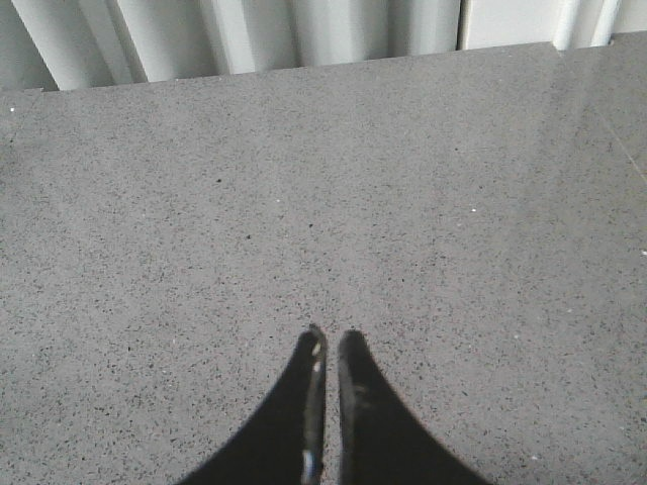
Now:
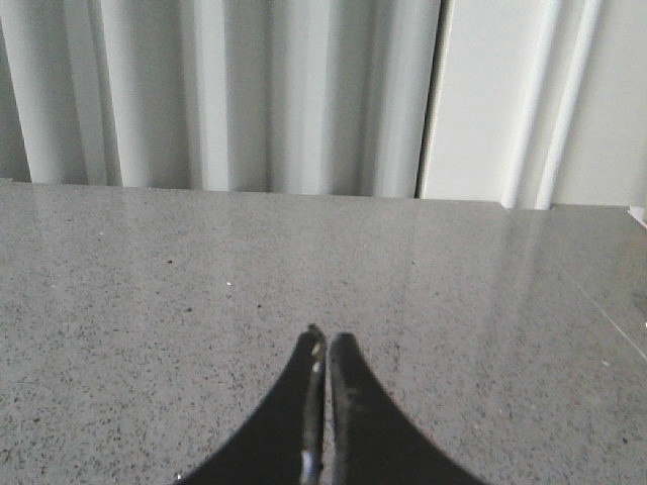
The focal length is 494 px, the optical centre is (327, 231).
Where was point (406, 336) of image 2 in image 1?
[451, 245]
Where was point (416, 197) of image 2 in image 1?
[457, 49]
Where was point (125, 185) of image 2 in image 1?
[151, 79]
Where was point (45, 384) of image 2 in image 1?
[148, 330]
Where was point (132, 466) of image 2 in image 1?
[236, 399]
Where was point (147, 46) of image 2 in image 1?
out of view
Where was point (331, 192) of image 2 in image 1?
[364, 57]
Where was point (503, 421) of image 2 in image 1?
[541, 328]
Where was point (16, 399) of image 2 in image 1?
[129, 348]
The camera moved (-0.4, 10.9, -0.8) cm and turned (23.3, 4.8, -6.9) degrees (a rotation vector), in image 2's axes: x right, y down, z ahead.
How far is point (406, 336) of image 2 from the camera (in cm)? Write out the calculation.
In image 1: (451, 245)
Lens distortion: small
With the camera's turn undone = (451, 245) rotated by (-23.3, -4.8, 6.9) degrees = (402, 472)
Shift in y = 472 - 336 = 136 px
Pixels from centre = 472 - 231 = 241 px
Depth = (focal length · move down - pixels from centre · move ahead) / shift = (494 · 10.9 - 241 · (-0.8)) / 136 = (5384.6 - (-192.8)) / 136 = 5577.4 / 136 = 41.0 cm
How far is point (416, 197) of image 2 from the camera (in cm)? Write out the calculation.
In image 1: (457, 49)
Lens distortion: small
With the camera's turn undone = (457, 49) rotated by (-23.3, -4.8, 6.9) degrees = (415, 272)
Shift in y = 272 - 197 = 75 px
Pixels from centre = 272 - 231 = 41 px
Depth = (focal length · move down - pixels from centre · move ahead) / shift = (494 · 10.9 - 41 · (-0.8)) / 75 = (5384.6 - (-32.8)) / 75 = 5417.4 / 75 = 72.2 cm
